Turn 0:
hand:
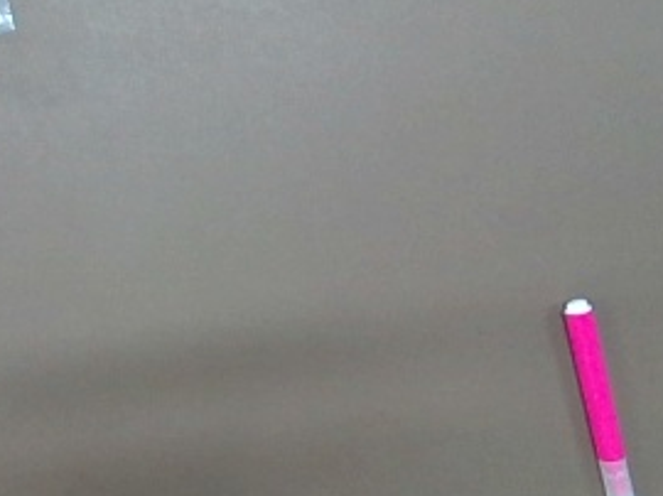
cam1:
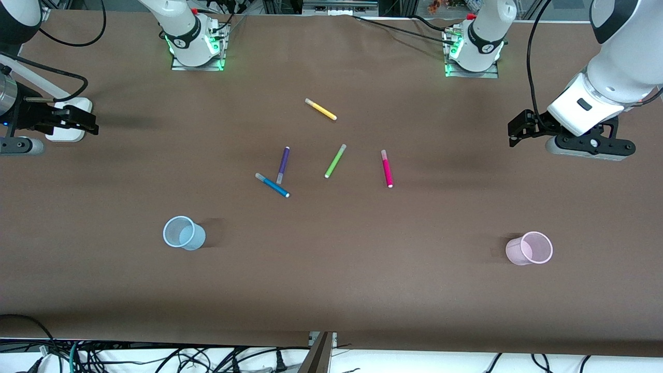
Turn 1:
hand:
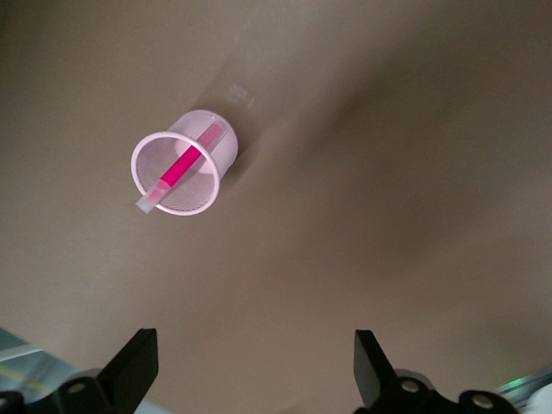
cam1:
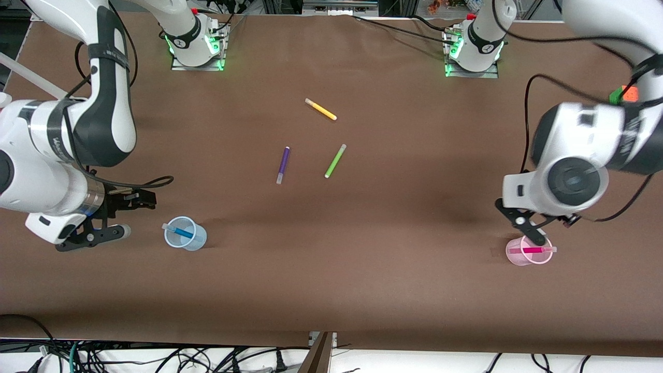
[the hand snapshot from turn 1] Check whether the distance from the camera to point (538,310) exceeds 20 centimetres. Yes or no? Yes
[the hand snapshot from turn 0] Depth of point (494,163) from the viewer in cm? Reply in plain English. The camera depth at point (494,163) is 56.9 centimetres.
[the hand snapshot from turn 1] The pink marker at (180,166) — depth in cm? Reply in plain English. The pink marker at (180,166) lies at roughly 33.5 centimetres from the camera.
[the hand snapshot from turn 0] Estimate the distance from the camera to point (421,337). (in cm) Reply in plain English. Point (421,337) lies at roughly 57.6 centimetres from the camera.
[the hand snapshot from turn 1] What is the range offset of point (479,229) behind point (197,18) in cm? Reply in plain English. The difference in camera distance, point (479,229) minus point (197,18), is 9.2 centimetres.
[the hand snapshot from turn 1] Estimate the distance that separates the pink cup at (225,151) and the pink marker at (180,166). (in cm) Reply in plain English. As the crow flies, the pink cup at (225,151) to the pink marker at (180,166) is 4.7 centimetres.
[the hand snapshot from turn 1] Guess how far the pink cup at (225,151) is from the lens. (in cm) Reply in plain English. By my estimate, the pink cup at (225,151) is 33.5 centimetres from the camera.
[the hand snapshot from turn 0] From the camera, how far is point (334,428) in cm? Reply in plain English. Point (334,428) appears at a camera distance of 57.4 centimetres.
